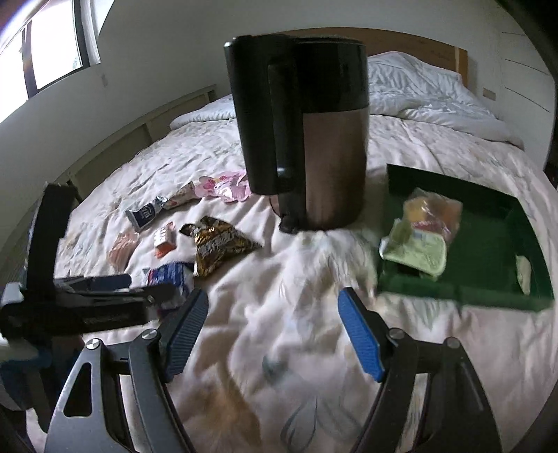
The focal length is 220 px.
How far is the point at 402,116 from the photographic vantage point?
58.7 cm

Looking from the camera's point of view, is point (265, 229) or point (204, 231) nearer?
point (204, 231)

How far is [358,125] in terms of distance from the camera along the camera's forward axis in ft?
0.638

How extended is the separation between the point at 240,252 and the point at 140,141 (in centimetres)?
143.9

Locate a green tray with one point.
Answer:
[488, 244]

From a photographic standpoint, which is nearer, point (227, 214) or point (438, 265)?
point (438, 265)

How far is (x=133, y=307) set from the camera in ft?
0.392

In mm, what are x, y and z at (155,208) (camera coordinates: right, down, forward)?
(-210, -46, 342)

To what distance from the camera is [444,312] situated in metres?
0.149

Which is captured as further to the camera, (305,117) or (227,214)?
(227,214)

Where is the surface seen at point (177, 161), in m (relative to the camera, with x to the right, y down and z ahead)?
(-0.258, -0.196, 0.518)

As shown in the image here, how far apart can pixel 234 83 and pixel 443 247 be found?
0.782 ft

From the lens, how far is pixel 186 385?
0.153 metres

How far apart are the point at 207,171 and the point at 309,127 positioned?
0.309 m

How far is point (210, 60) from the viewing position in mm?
1487

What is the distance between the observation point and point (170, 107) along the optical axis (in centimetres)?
132.9

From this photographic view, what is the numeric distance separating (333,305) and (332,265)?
1.77 inches

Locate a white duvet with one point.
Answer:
(436, 98)

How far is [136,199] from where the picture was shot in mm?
405
